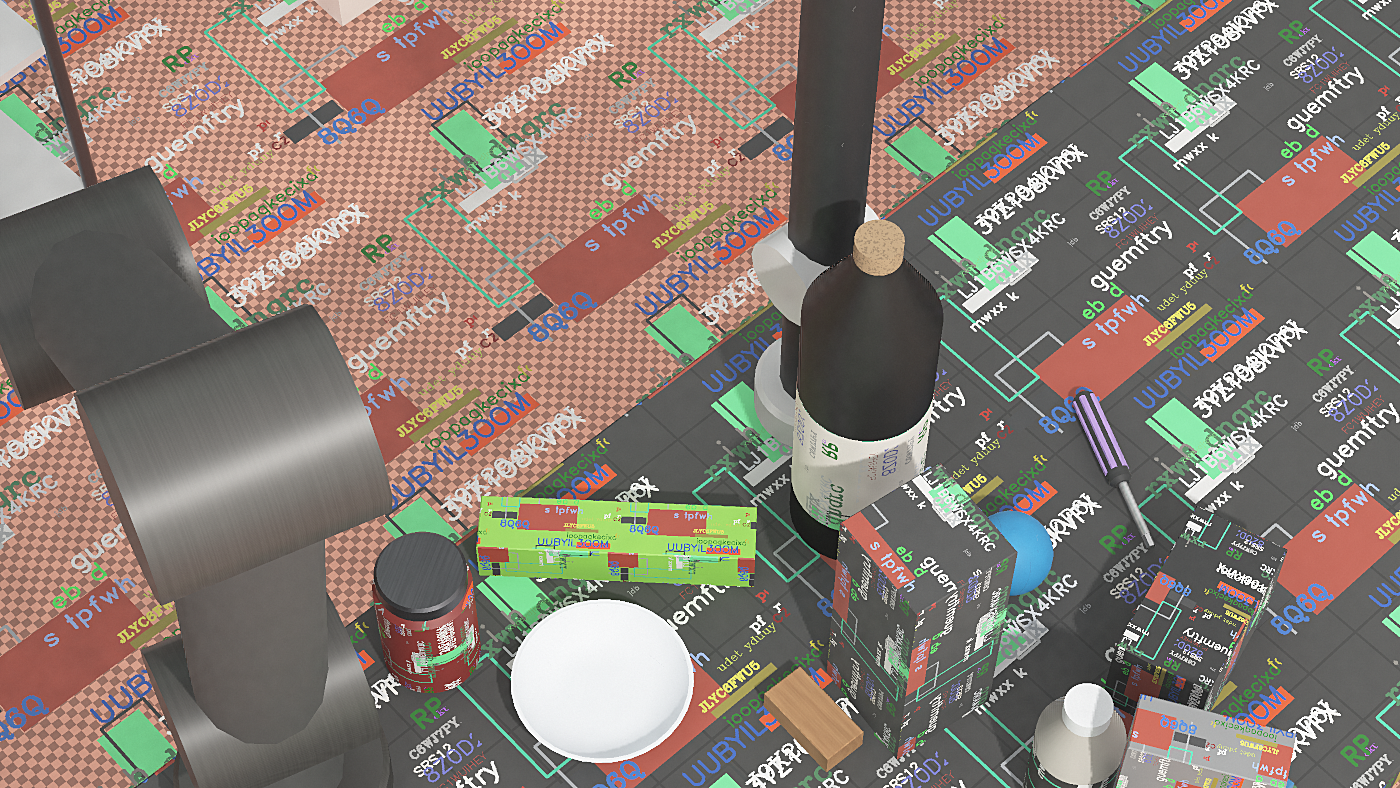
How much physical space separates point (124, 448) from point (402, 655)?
610 mm

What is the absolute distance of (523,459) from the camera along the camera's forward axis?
3.08 metres

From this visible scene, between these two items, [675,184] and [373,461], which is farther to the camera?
[675,184]

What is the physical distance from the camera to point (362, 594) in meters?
2.99

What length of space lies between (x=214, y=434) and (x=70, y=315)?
23.7 cm

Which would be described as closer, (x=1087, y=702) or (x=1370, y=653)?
(x=1087, y=702)

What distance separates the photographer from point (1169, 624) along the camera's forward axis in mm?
1845

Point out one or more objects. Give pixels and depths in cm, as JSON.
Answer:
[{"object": "block", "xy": [813, 719], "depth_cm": 187.0}, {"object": "bottle", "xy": [862, 383], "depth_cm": 177.1}]

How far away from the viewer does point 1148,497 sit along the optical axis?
6.514ft

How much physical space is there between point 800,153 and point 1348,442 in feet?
1.63

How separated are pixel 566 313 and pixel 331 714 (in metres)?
1.50

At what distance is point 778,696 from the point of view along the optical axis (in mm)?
1879

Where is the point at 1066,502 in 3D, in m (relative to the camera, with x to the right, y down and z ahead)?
(0.251, 0.074, 1.983)

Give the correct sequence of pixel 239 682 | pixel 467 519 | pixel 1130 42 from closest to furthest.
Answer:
pixel 239 682 → pixel 1130 42 → pixel 467 519

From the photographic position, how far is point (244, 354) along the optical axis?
1297mm

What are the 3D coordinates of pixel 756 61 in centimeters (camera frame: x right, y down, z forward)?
(6.6, -38.8, 337.8)

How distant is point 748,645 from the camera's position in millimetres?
1922

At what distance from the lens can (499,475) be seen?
120.80 inches
